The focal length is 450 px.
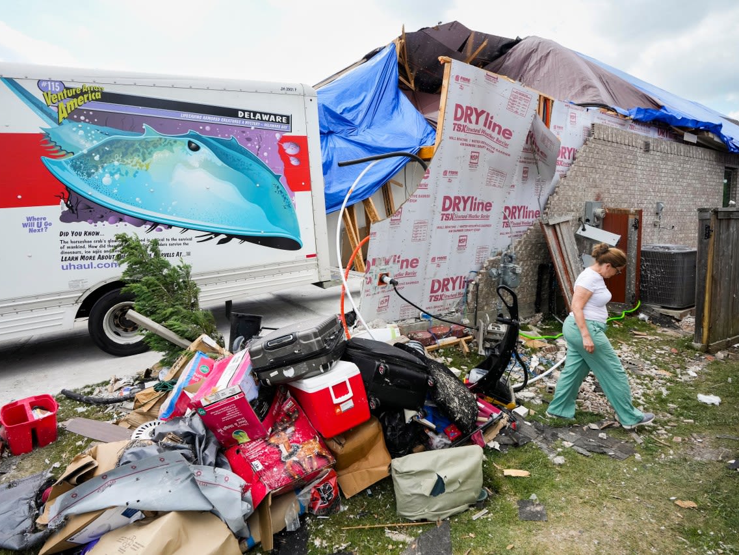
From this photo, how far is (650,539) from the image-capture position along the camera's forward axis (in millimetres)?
2555

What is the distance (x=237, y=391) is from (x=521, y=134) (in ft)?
18.4

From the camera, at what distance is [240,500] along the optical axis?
247cm

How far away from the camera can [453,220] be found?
600cm

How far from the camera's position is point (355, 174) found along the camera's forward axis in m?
9.00

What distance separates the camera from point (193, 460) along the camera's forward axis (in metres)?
2.68

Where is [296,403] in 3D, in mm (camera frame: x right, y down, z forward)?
(-488, 849, 3012)

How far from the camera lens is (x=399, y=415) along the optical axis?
3195 millimetres

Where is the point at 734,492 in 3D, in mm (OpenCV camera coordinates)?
(2432, 1435, 2947)

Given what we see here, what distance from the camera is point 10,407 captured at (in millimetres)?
3698

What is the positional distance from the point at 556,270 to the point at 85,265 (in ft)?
20.7

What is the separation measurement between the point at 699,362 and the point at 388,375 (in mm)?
4575

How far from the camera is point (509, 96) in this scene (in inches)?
245

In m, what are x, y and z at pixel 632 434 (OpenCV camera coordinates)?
(2.22, 1.33, 3.75)

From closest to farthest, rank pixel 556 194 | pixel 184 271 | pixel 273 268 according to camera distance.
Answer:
pixel 184 271 → pixel 273 268 → pixel 556 194

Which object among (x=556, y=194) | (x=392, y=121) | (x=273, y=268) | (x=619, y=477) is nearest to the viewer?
(x=619, y=477)

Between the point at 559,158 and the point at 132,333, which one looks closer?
the point at 132,333

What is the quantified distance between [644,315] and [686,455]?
14.7 ft

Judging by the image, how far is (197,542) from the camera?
2.31 meters

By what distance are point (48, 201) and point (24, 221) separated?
1.02 ft

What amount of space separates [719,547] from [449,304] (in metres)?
4.02

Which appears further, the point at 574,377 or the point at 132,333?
the point at 132,333

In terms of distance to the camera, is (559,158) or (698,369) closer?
(698,369)
